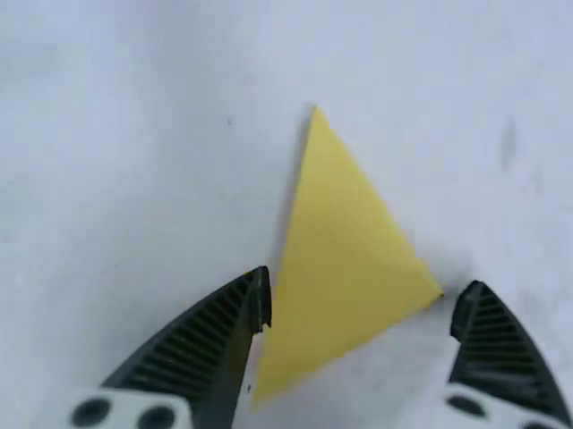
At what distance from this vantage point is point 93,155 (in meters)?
0.169

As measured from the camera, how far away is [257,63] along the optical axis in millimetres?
150

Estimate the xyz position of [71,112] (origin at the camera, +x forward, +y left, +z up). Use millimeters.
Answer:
(169, 94, 43)

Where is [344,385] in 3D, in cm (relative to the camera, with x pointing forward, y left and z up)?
(15.4, -1.9, -6.5)

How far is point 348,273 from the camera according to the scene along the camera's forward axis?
0.468 feet

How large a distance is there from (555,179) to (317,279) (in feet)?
0.281

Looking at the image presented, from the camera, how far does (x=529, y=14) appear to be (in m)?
0.132

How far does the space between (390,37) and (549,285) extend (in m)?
0.099

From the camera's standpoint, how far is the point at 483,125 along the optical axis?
0.448ft

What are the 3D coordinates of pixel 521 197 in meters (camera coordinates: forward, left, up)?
(0.135, -0.075, 0.006)

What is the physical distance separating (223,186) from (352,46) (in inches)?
2.77

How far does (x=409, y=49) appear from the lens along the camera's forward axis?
0.452 feet

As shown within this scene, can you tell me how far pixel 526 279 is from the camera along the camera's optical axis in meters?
0.135

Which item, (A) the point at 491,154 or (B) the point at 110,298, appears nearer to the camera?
(A) the point at 491,154

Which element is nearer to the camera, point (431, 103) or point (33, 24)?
point (431, 103)

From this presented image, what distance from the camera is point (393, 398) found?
15.0 centimetres

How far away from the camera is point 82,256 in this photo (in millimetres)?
177

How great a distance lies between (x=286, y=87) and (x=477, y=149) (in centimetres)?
7.1

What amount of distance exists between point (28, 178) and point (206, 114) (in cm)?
9.0

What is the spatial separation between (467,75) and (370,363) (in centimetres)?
10.7
